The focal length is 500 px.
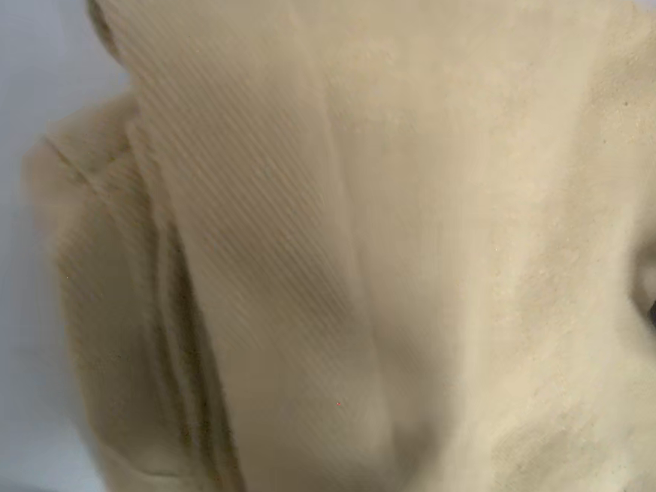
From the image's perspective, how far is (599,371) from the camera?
0.596 feet

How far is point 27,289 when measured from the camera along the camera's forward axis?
0.317 feet

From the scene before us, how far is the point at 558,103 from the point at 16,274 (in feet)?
0.531

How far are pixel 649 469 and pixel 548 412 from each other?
0.070 metres

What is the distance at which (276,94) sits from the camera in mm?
104

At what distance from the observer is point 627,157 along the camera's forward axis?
0.665 ft

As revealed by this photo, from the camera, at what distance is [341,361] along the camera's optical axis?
10.9cm

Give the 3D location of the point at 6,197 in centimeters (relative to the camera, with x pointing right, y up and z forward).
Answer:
(-6.0, 0.8, 9.7)

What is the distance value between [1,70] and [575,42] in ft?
0.563

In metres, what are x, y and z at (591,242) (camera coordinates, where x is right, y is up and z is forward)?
(0.097, 0.001, 0.184)

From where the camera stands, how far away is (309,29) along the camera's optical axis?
0.364 ft

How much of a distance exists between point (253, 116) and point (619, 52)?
17.3cm

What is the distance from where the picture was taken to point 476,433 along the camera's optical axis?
140mm

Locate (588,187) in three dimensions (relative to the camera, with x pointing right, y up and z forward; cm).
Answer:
(9.5, 1.9, 18.4)

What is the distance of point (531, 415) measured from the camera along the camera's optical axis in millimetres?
159

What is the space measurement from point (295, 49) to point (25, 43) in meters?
0.053

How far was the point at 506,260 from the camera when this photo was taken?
14.9cm

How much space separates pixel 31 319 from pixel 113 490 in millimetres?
34
